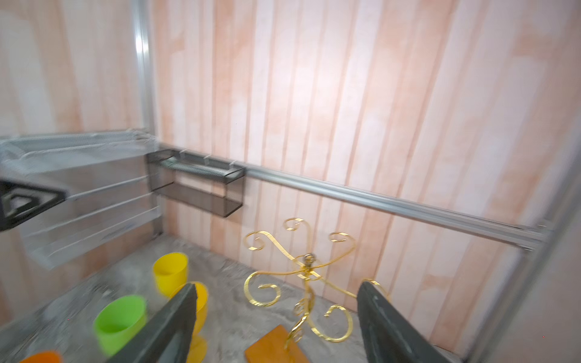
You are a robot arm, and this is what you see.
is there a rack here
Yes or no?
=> Yes.
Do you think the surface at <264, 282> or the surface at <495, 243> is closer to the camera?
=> The surface at <495, 243>.
